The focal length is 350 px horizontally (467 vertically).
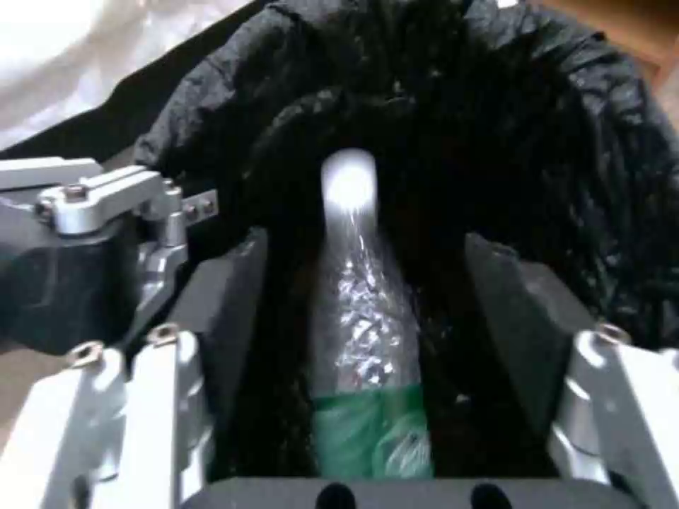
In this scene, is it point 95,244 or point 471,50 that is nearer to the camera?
point 95,244

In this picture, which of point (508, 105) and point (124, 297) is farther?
point (508, 105)

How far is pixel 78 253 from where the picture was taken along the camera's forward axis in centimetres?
10.9

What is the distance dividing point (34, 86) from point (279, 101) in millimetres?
312

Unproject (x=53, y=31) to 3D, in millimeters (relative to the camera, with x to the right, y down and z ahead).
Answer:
(-280, -164, 336)

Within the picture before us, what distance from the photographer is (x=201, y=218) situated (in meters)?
0.171

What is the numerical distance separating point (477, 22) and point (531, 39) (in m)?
0.029

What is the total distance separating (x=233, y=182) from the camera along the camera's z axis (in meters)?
0.212

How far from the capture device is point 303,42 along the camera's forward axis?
0.193 meters

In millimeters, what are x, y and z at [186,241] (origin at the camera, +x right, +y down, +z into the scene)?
(-73, -5, 162)

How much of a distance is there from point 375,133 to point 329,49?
0.055 meters

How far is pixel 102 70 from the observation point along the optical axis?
38.7 cm

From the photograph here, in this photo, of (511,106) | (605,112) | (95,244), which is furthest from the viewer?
(511,106)

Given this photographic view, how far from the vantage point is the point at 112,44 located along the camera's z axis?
382mm

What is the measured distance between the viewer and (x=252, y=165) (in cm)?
21.5

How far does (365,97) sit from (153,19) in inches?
12.92

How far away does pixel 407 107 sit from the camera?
219mm
